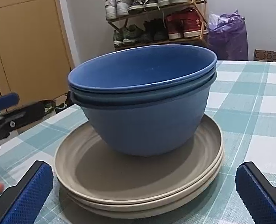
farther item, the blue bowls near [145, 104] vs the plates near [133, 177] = plates
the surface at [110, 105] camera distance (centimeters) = 19
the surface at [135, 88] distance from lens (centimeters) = 18
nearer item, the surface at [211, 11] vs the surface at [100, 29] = surface at [211, 11]
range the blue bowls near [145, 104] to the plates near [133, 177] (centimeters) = 10
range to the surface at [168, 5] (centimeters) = 118
